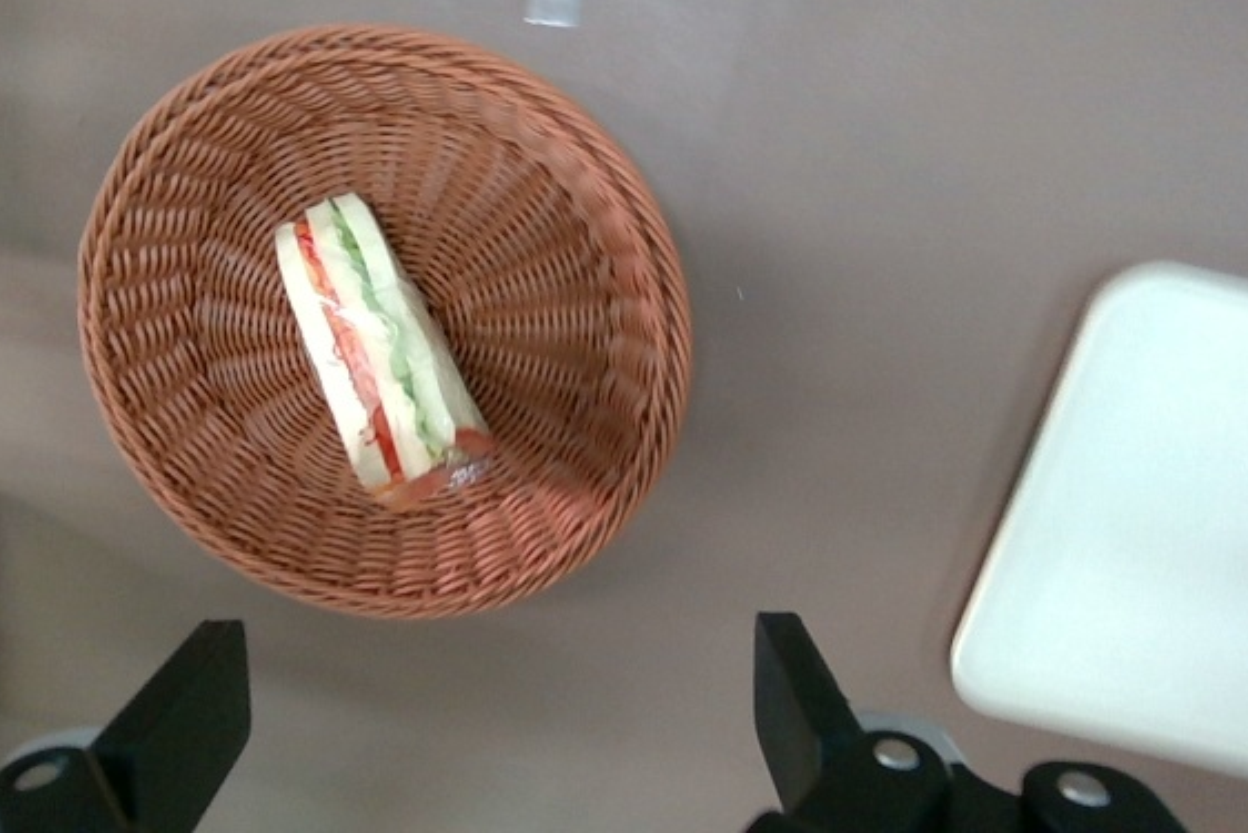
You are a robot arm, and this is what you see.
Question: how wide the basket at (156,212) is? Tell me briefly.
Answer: Best guess: 0.296m.

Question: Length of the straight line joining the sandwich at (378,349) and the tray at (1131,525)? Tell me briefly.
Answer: approx 0.418m

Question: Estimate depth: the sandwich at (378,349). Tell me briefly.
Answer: Maybe 0.374m.

